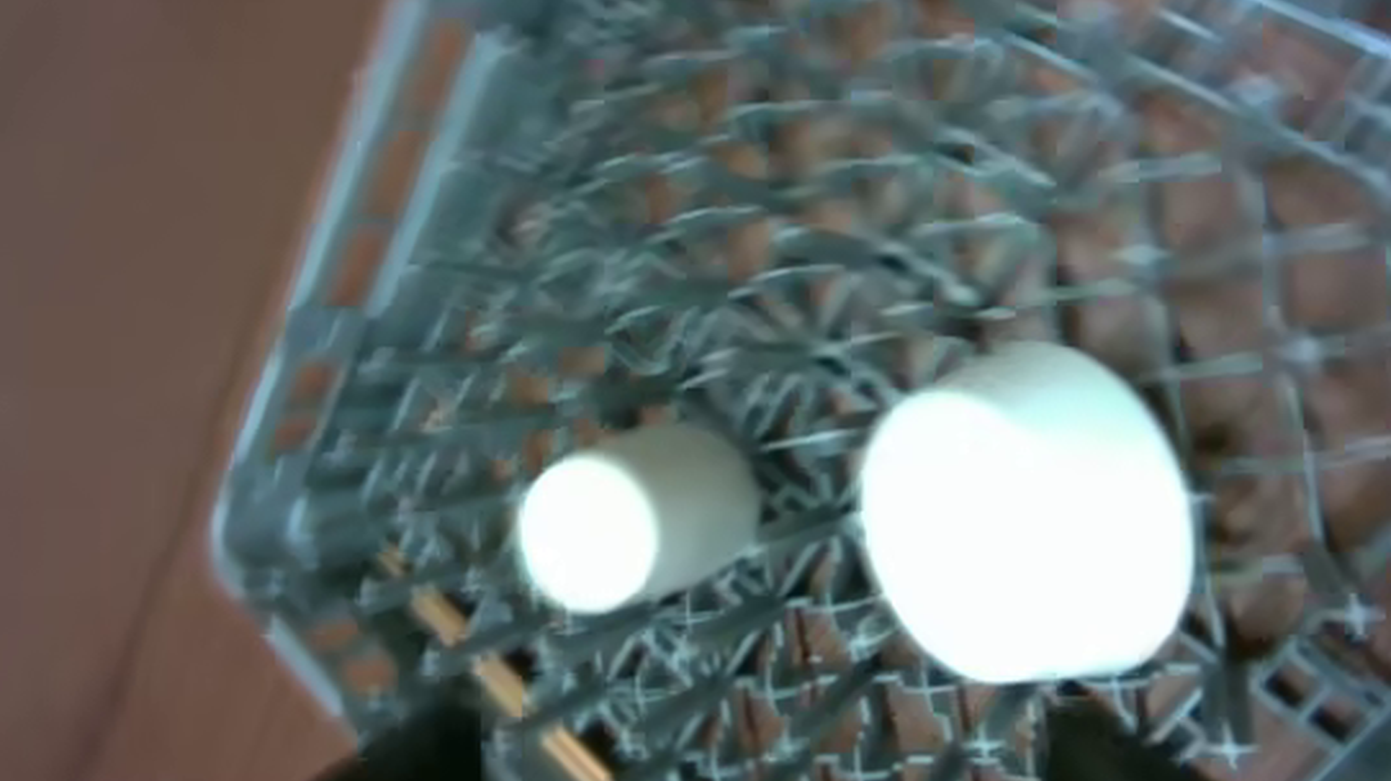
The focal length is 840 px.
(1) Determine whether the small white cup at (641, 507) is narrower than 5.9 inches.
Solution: Yes
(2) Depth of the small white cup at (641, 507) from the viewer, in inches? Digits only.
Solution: 12
